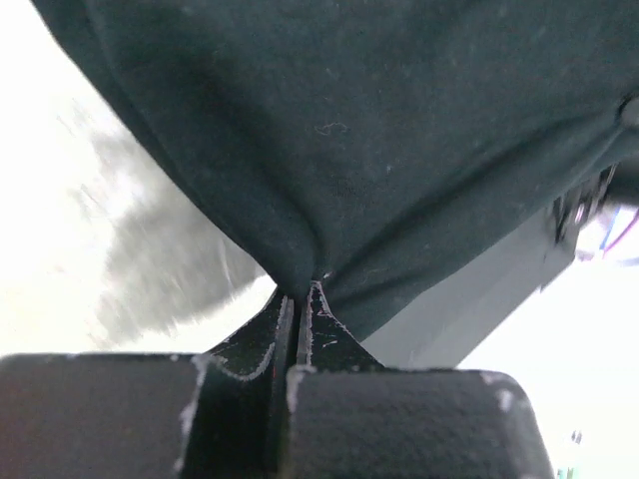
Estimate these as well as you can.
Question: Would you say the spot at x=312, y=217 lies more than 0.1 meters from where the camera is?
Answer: Yes.

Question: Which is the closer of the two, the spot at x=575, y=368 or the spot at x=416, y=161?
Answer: spot at x=416, y=161

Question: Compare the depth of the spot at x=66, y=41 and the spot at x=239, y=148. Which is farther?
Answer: spot at x=239, y=148

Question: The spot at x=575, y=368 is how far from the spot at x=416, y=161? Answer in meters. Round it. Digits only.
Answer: 0.48

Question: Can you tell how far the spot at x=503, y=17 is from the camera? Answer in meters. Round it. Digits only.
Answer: 0.18

